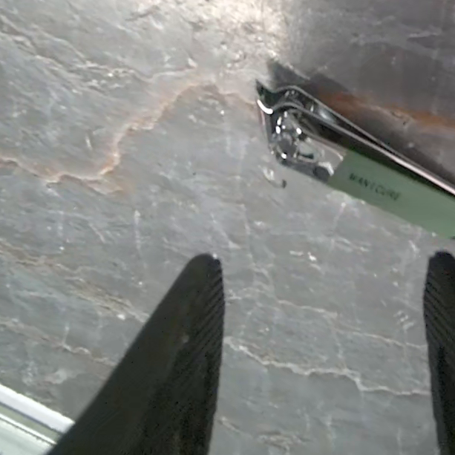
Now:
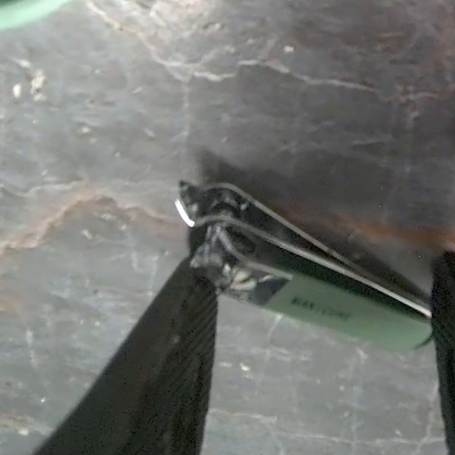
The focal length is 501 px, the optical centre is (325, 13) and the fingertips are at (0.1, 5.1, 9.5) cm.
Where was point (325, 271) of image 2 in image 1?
[384, 153]
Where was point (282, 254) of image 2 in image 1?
[349, 132]
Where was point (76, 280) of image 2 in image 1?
[180, 162]
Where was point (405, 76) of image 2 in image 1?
out of view
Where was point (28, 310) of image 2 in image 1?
[139, 191]
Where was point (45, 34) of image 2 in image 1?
out of view
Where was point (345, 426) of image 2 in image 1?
[397, 326]
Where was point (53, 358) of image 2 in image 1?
[154, 239]
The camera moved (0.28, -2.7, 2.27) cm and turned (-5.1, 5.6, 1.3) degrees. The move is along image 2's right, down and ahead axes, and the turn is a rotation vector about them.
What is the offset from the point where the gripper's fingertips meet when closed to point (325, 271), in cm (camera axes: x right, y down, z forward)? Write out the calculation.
In image 1: (384, 153)
Lens distortion: small
Without the rotation = (384, 153) rotated by (5.1, -5.6, -1.3) degrees = (337, 104)
Disparity in y = 104 - 271 = -167 px
Pixels from centre = 104 - 13 = 91 px
Depth = (focal length * move down - pixels from centre * move ahead) / disparity = (501 * (-2.7) - 91 * 2.27) / (-167) = (-1352.7 - 206.57) / (-167) = -1559.27 / (-167) = 9.3 cm
Right of the camera ~ 0.0 cm
Down from the camera ~ 4.5 cm
From the fingertips = (right, down, depth) - fingertips = (0.0, 4.5, 9.3) - (0.1, 5.1, 9.5) = (-0.1, -0.6, -0.2) cm
Is that point where the fingertips would close? yes
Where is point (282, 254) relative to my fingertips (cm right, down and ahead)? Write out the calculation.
In image 1: (349, 132)
Lens distortion: small
Without the rotation = (349, 132) rotated by (5.1, -5.6, -1.3) degrees = (302, 86)
Disparity in y = 86 - 254 = -168 px
Pixels from centre = 86 - 13 = 73 px
Depth = (focal length * move down - pixels from centre * move ahead) / disparity = (501 * (-2.7) - 73 * 2.27) / (-168) = (-1352.7 - 165.71) / (-168) = -1518.41 / (-168) = 9.0 cm
Right of the camera ~ -0.8 cm
Down from the camera ~ 4.1 cm
From the fingertips = (right, down, depth) - fingertips = (-0.8, 4.1, 9.0) - (0.1, 5.1, 9.5) = (-0.9, -1.0, -0.5) cm
Is that point where the fingertips would close? maybe
